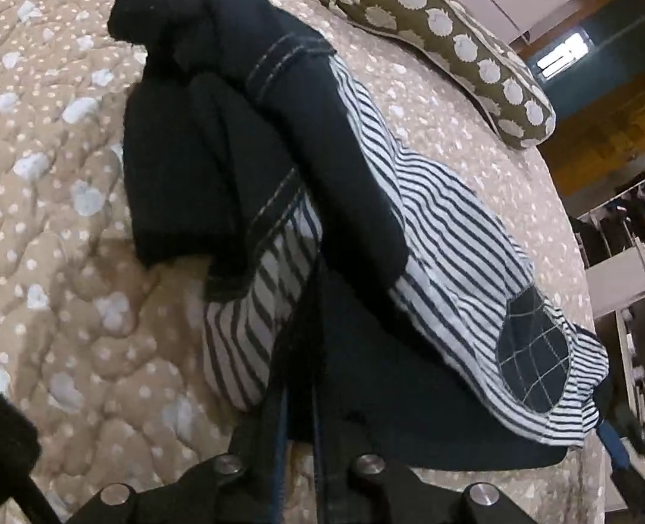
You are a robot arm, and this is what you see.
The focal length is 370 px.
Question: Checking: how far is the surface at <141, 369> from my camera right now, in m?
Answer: Roughly 0.098 metres

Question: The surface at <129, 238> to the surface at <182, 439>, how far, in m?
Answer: Roughly 0.069 metres

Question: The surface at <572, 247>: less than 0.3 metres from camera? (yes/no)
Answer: No

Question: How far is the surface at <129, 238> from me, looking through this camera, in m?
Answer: Roughly 0.113 metres

